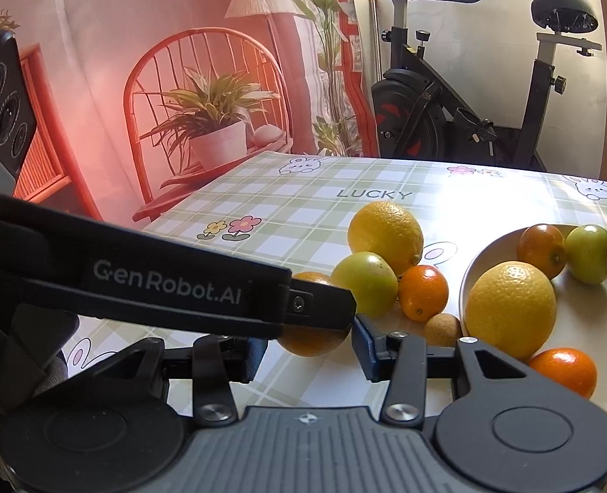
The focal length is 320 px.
The point at (332, 88) — depth, in centimeters? Round it. Leave out the unit. Answer: 92
At what distance from the camera does the point at (469, 256) appear, in centimeters? Round it. Leave out the unit. Answer: 24
Let me know the depth of the point at (538, 331). Answer in centimeters. Round it. Leave out the unit. Answer: 12
Judging from the image, how far is the point at (469, 256) from the point at (274, 276), in centimeters? Round it. Leave out the unit. Answer: 22
which one closer to camera, the point at (196, 165) or the point at (274, 276)? Answer: point at (274, 276)
Find the depth of the point at (152, 142). Answer in centimeters. Round it. Leave out the unit. Answer: 57
The point at (196, 165) to the point at (152, 142), how far, in centimeters? Round it. Leave out the unit. Answer: 11
